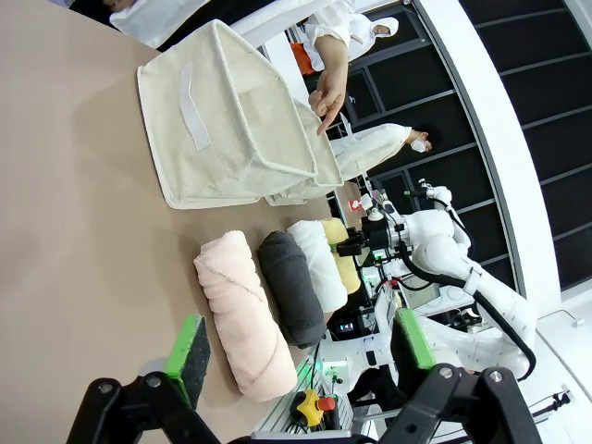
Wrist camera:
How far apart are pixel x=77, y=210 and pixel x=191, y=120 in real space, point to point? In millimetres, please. The direct distance between pixel x=77, y=210 and pixel x=191, y=120 works out to 175 mm.
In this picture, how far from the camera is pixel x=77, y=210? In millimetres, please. Looking through the camera, pixel x=77, y=210 is about 265 mm away.
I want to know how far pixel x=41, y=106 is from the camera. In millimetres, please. The depth of pixel x=41, y=106 is 241 mm.
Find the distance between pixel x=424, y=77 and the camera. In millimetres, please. Seen from the camera, pixel x=424, y=77 lies at a depth of 4131 mm.
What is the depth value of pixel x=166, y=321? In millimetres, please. The camera depth at pixel x=166, y=321 is 334 mm.
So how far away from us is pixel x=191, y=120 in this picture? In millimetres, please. The z-distance from the camera to pixel x=191, y=120 is 375 mm.
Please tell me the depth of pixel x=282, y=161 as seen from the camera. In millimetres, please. Looking through the camera, pixel x=282, y=161 is about 632 mm away.
